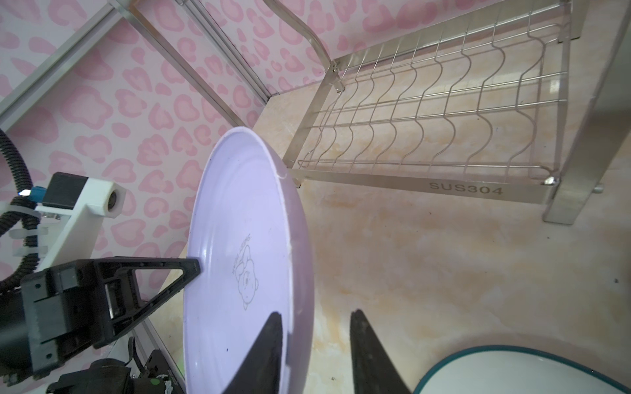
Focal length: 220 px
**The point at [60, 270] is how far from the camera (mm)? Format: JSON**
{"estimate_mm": 163}

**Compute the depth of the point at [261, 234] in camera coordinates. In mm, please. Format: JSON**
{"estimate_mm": 150}

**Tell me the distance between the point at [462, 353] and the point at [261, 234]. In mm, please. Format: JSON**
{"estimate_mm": 209}

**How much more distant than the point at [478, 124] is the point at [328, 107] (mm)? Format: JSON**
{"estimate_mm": 235}

